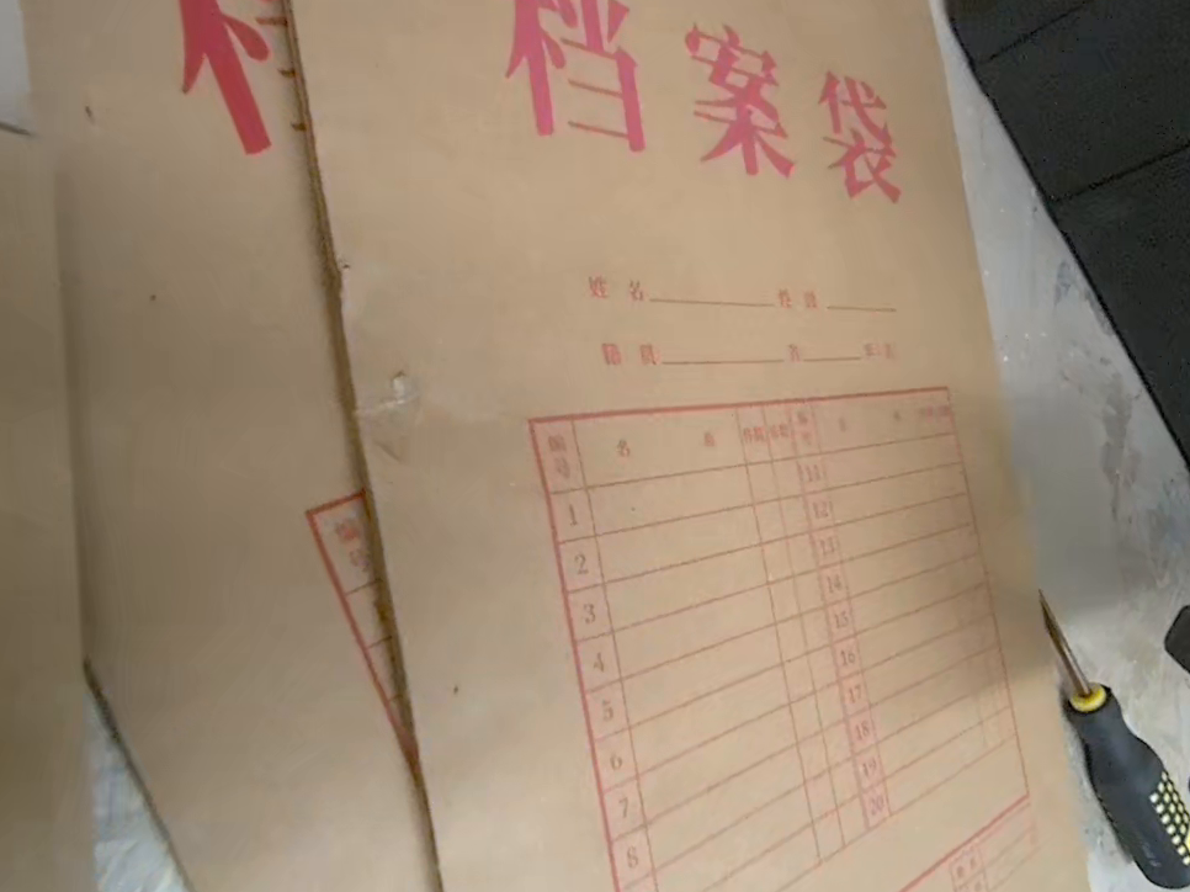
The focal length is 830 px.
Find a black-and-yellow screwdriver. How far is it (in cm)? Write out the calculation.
Location: (1132, 796)
Endpoints: (1043, 625), (1186, 886)
Span in the image = sqrt((1186 - 1043)^2 + (886 - 625)^2) = 298 px
Actual span ≈ 12.3 cm
Distance = focal length * actual span / span in the image = 830 * 12.3 / 298 = 34.3 cm
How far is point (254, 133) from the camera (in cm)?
14.8
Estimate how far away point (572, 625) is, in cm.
18.4
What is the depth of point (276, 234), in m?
0.148
